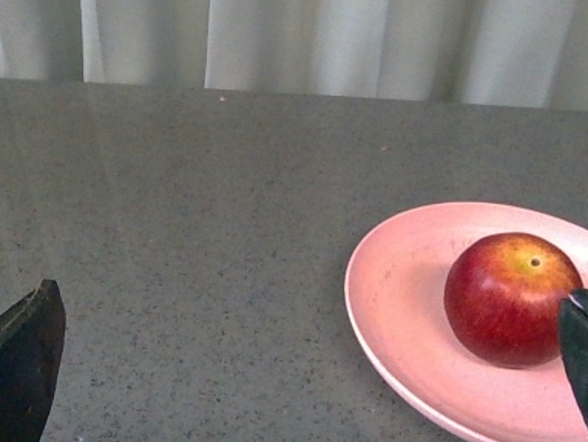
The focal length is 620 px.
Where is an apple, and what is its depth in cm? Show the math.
Position in the image: (508, 280)
Edge pixels: (488, 360), (530, 234)
Size in pixels = sqrt((530 - 488)^2 + (360 - 234)^2) = 133 px
Physical size ≈ 8.0 cm
Depth = focal length * physical size / size in pixels = 620 * 8.0 / 133 = 37.3 cm
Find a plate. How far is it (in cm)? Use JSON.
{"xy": [471, 404], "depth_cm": 36.2}
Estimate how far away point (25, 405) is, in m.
0.087
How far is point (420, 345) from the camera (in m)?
0.399
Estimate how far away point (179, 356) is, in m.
0.397
